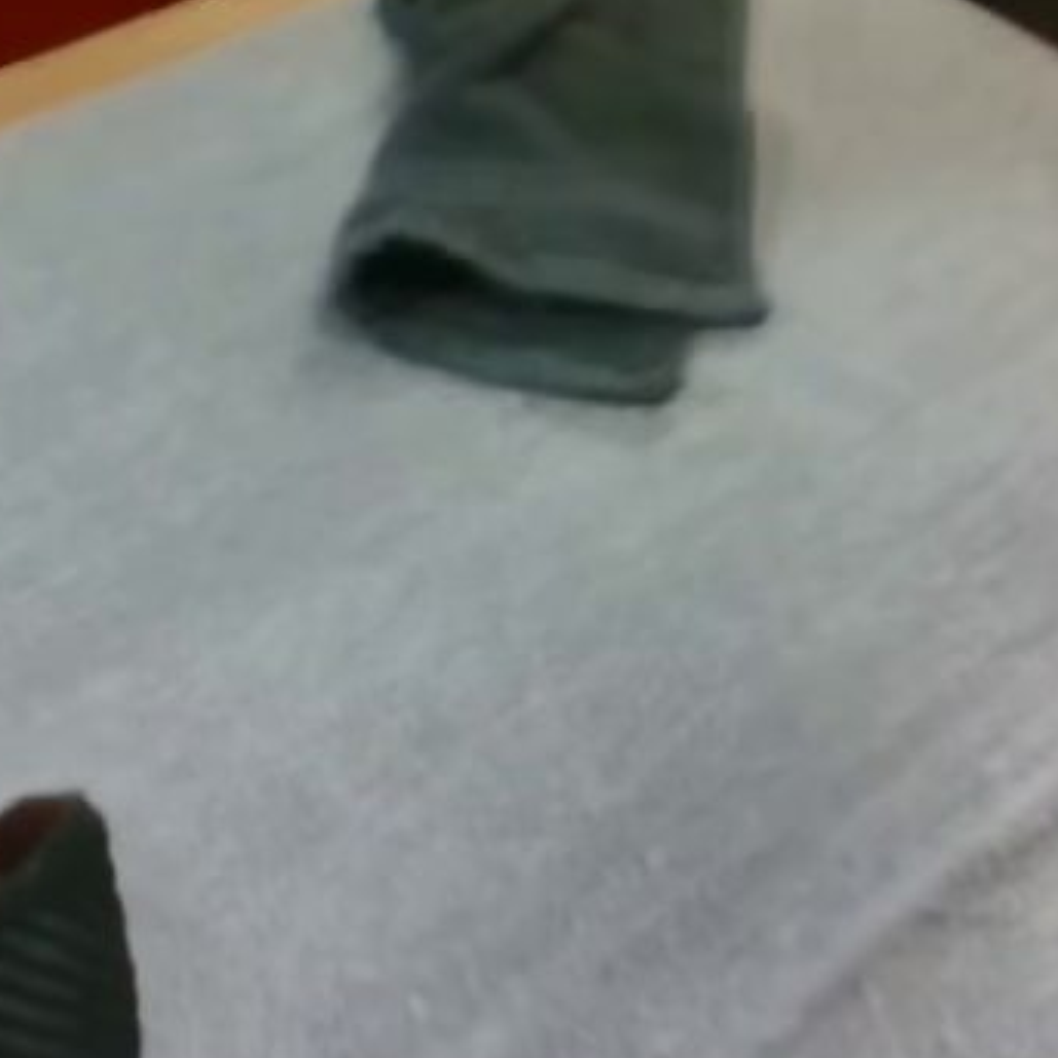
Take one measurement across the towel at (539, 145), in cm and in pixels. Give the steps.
Actual span ≈ 13.2 cm
Endpoints: (392, 125), (752, 176)
Span in the image = √((752 − 392)² + (176 − 125)²) = 364 px
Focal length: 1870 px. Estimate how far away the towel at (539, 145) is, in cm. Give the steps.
Depth = focal length × actual span ÷ span in the image = 1870 × 13.2 ÷ 364 = 67.8 cm
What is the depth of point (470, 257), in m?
0.60
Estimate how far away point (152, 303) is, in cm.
62.0
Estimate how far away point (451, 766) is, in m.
0.49
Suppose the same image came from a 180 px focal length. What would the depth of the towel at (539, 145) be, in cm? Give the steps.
Depth = focal length × actual span ÷ span in the image = 180 × 13.2 ÷ 364 = 6.5 cm
